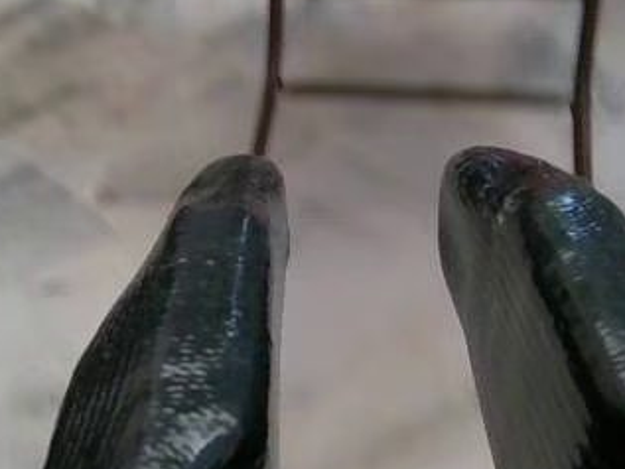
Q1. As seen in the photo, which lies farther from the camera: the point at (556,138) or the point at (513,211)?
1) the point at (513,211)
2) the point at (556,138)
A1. 2) the point at (556,138)

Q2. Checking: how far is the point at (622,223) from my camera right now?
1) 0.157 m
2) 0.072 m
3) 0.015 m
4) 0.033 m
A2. 2) 0.072 m

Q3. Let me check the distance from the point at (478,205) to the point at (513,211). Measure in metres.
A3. 0.008 m

